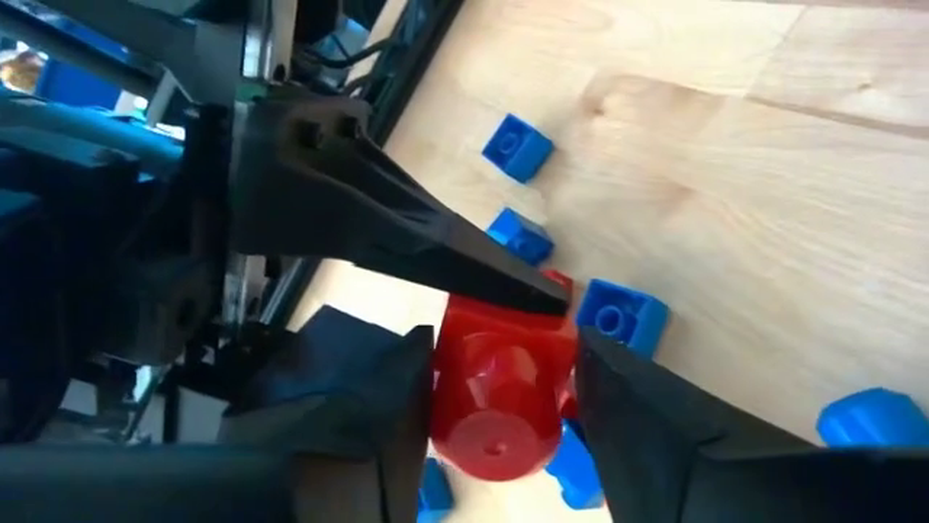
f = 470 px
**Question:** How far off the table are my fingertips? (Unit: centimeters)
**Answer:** 12.5 cm

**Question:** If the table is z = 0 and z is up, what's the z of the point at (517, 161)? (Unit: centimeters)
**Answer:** 2.0 cm

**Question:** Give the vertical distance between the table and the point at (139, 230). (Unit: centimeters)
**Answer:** 19.6 cm

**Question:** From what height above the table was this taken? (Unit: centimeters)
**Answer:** 20.9 cm

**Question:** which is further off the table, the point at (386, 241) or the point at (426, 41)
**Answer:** the point at (386, 241)

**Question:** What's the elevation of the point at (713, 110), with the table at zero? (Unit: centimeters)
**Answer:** 0.0 cm

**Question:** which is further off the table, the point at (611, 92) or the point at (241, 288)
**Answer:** the point at (241, 288)

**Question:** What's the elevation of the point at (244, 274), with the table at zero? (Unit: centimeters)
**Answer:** 17.0 cm

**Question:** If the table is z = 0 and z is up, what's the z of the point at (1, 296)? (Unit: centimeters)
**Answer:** 21.3 cm

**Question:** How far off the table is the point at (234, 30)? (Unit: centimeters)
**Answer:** 19.3 cm

